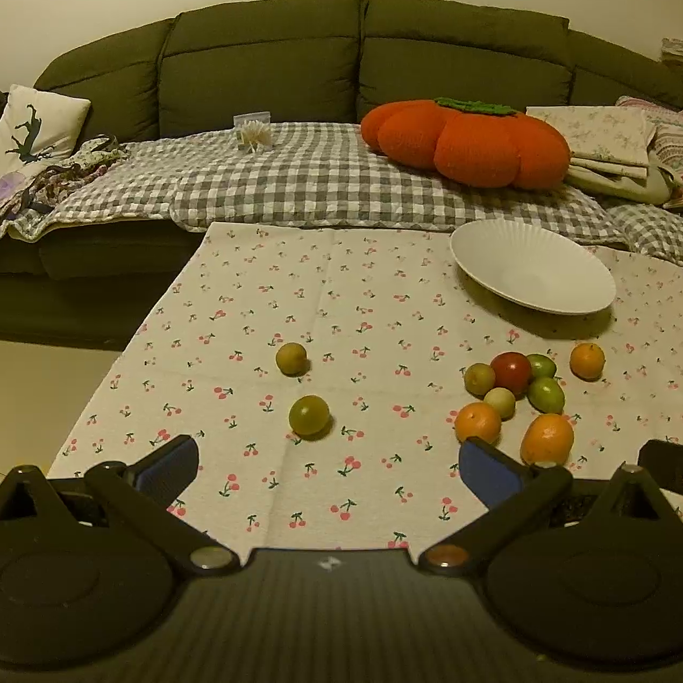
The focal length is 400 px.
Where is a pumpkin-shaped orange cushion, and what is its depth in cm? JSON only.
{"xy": [478, 150], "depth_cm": 49.2}
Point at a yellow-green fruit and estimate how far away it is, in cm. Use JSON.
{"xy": [290, 358], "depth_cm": 34.2}
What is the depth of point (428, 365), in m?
0.355
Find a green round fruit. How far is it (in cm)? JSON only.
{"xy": [308, 414], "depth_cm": 29.3}
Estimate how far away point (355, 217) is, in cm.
54.7
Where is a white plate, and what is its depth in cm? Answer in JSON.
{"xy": [526, 264], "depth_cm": 47.6}
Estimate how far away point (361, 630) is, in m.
0.044
